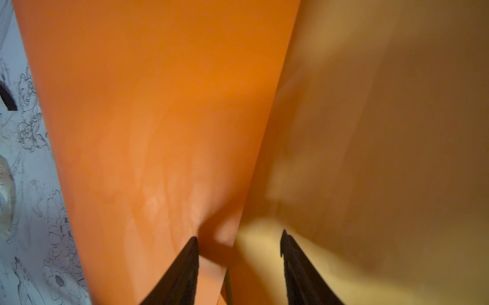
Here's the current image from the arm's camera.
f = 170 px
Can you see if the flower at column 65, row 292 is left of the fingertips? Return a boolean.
true
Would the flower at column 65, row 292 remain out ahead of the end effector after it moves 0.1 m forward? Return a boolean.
false
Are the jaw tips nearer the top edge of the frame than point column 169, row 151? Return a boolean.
false
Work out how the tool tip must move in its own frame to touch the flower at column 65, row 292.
0.233 m left; 0.180 m down; 0.065 m forward
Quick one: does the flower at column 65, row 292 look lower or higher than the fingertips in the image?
lower
